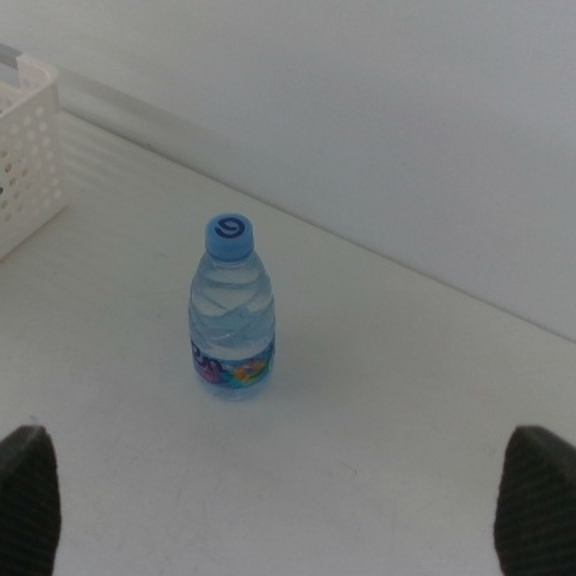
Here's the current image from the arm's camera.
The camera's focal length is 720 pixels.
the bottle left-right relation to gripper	left
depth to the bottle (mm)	497
